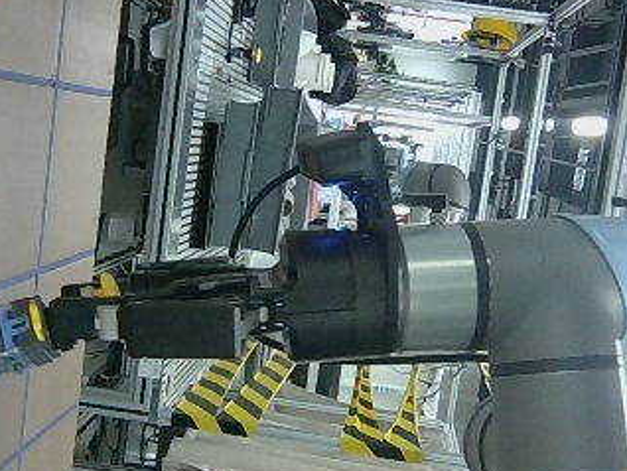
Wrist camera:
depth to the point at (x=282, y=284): 19.2 inches
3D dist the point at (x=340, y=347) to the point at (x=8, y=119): 25.6 inches
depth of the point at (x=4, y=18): 37.9 inches
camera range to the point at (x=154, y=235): 76.4 inches
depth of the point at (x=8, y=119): 39.8 inches
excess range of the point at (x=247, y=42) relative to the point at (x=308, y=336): 74.0 inches
